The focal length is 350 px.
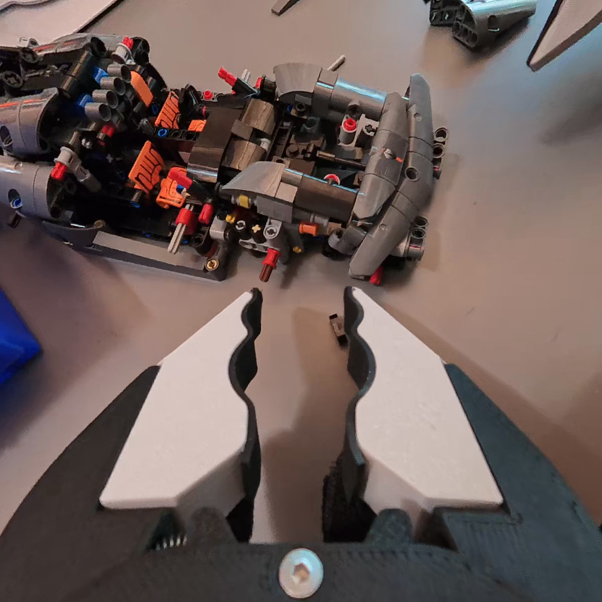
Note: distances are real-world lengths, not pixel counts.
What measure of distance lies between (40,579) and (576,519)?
0.280 ft

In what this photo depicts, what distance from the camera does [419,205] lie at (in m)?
0.165

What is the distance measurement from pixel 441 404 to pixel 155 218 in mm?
182

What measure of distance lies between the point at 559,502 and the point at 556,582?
0.015 m

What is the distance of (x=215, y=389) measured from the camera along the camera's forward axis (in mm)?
84

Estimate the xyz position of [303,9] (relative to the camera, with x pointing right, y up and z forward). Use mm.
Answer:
(2, 202, 265)

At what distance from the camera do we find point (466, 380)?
86 mm

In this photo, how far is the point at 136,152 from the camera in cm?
19.6

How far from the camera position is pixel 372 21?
0.249 metres

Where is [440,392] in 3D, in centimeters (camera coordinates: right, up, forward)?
(3.3, -2.3, 8.3)

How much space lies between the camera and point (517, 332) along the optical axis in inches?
6.23

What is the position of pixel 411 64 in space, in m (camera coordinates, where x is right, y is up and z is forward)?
(0.068, 0.143, 0.229)

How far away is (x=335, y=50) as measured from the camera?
0.244 metres

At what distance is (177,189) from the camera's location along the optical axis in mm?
197

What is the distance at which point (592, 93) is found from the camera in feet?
0.658

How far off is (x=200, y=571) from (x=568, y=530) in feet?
0.192
